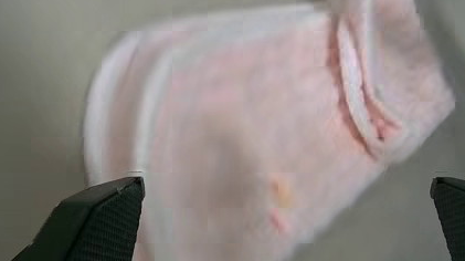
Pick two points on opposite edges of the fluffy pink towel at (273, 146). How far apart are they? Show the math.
Real span ~ 12.3 cm
Edge pixels: (228, 13), (306, 241)
Span in the image = sqrt((306 - 228)**2 + (241 - 13)**2) = 241 px
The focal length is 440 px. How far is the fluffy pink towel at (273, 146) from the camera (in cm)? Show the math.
Distance = focal length * real span / span in the image = 440 * 12.3 / 241 = 22.5 cm
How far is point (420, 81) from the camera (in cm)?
32.5
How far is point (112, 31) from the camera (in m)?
0.177
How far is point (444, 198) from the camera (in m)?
0.099
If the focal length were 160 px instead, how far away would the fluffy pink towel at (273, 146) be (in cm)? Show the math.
Distance = focal length * real span / span in the image = 160 * 12.3 / 241 = 8.2 cm
